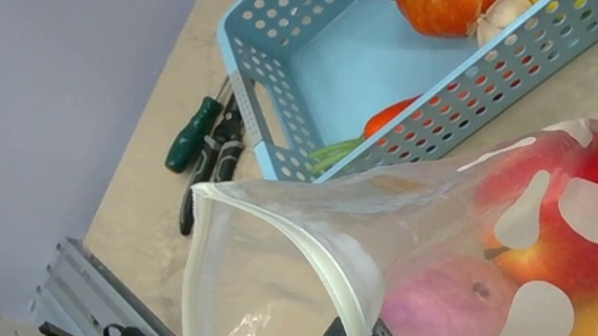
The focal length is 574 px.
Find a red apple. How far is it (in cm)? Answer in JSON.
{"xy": [578, 194], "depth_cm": 19.9}
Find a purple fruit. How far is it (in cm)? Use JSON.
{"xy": [460, 318], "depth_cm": 15.8}
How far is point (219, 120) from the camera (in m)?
0.596
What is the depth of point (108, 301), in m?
0.627
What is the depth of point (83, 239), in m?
0.728
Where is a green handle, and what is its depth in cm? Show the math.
Pixel: (196, 133)
Opposite edges: (172, 170), (215, 99)
Span in pixels = √((215 − 172)² + (170 − 99)²) = 83 px
True span ≈ 8.6 cm
Distance from the camera = focal length × true span ÷ span in pixels = 574 × 8.6 ÷ 83 = 59.5 cm
